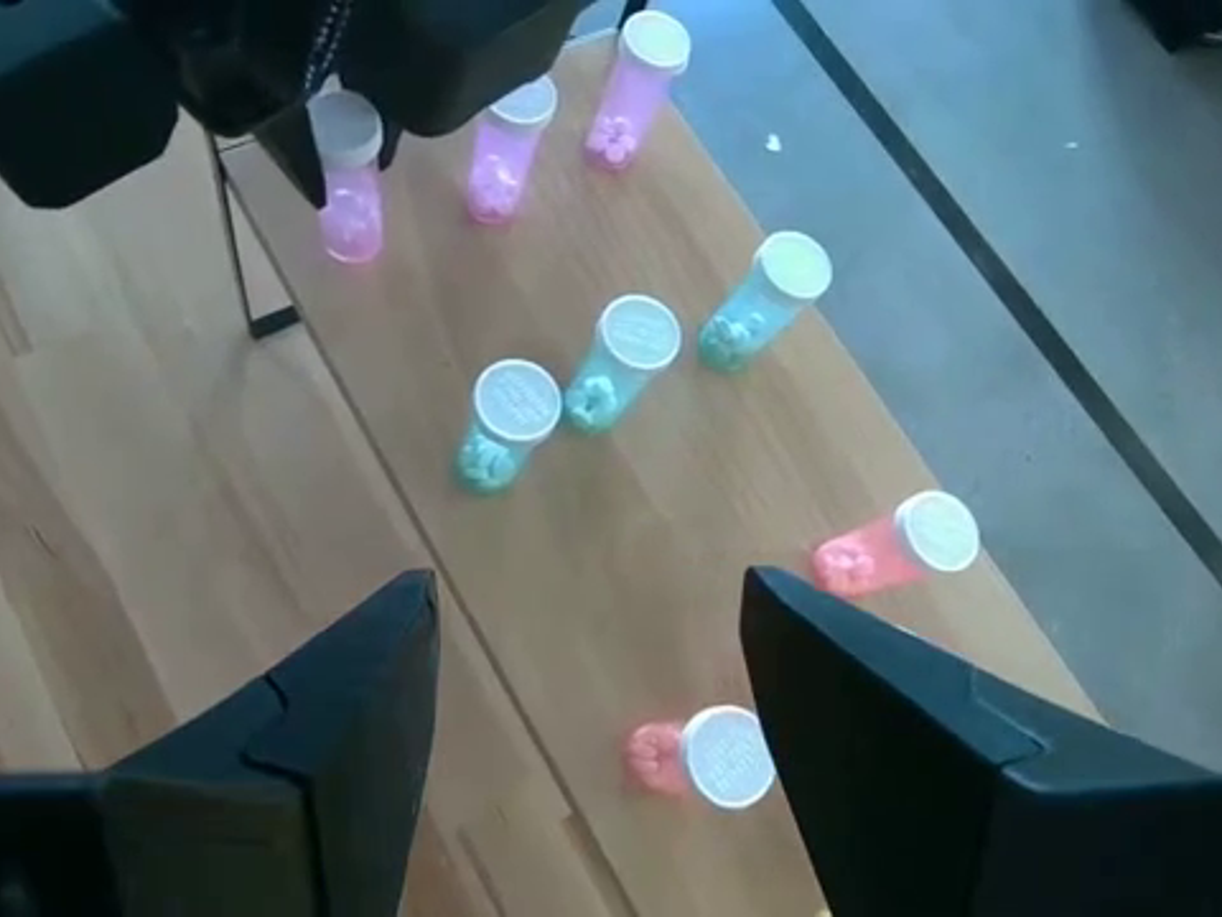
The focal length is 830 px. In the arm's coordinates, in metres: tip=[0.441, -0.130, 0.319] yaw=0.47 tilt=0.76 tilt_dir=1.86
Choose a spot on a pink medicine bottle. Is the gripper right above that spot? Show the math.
Pink medicine bottle: pixel (512, 126)
Spot straight below the gripper: (437, 741)
Gap right in the picture: about 0.003 m
Gap up in the picture: about 0.189 m
Picture right, in the arm's axes = (cos(yaw), sin(yaw)) = (cos(0.47), sin(0.47)) = (0.892, 0.453)
Picture up, in the arm's axes = (-sin(yaw), cos(yaw)) = (-0.453, 0.892)
Move = gap right * picture right + gap up * picture up = 0.003 * (0.892, 0.453) + 0.189 * (-0.453, 0.892) = (-0.083, 0.170) m
Goal = tip + move = (0.441, -0.130) + (-0.083, 0.170) = (0.358, 0.040) m
Length of the move = sqrt((-0.083)^2 + 0.170^2) = 0.189 m
Lined up (within 0.02 m)? 0.189 >= 0.02, so no
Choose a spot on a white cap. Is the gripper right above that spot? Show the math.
White cap: pixel (935, 526)
Spot straight below the gripper: (437, 741)
Gap right in the picture: about 0.140 m
Gap up in the picture: about 0.055 m
Picture right, in the arm's axes = (cos(yaw), sin(yaw)) = (cos(0.47), sin(0.47)) = (0.892, 0.453)
Picture up, in the arm's axes = (-sin(yaw), cos(yaw)) = (-0.453, 0.892)
Move = gap right * picture right + gap up * picture up = 0.140 * (0.892, 0.453) + 0.055 * (-0.453, 0.892) = (0.100, 0.112) m
Goal = tip + move = (0.441, -0.130) + (0.100, 0.112) = (0.541, -0.018) m
Length of the move = sqrt(0.100^2 + 0.112^2) = 0.150 m
Lined up (within 0.02 m)? 0.150 >= 0.02, so no
